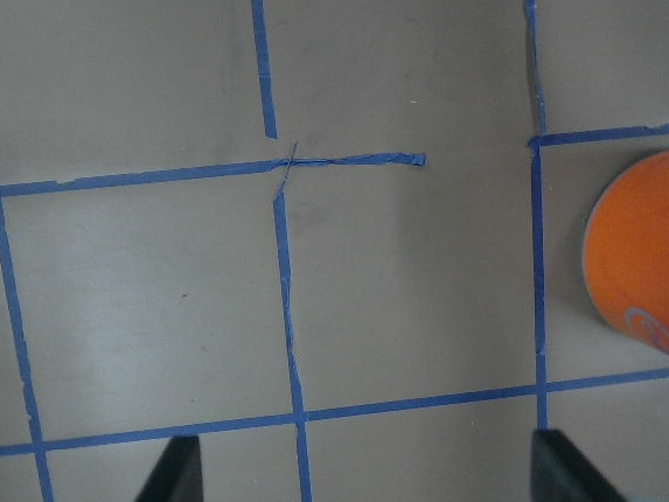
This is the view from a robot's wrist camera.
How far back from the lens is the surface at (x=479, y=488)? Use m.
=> 0.558 m.
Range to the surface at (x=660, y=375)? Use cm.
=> 55.6 cm.
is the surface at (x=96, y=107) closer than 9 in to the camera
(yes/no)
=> No.
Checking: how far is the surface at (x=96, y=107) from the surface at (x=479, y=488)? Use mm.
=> 518 mm.
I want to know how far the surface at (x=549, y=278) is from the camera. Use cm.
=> 52.7 cm.
